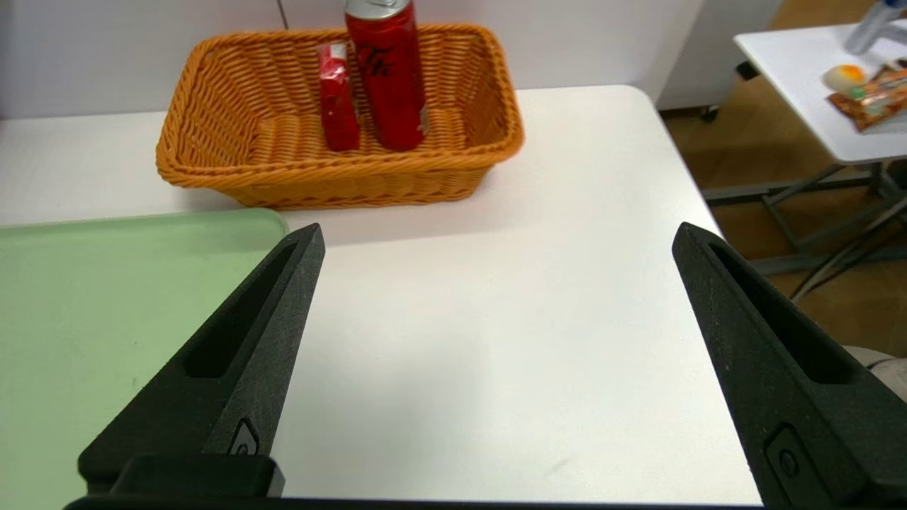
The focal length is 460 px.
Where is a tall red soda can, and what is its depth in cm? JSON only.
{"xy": [386, 71], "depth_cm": 40.7}
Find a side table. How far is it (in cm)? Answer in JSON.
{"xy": [801, 92], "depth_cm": 102.4}
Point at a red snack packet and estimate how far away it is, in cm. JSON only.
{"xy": [336, 95], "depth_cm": 42.0}
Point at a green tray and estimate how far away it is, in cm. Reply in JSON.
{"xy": [86, 283], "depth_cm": 39.6}
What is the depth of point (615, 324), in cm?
38.8
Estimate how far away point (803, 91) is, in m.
1.027
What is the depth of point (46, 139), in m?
0.507
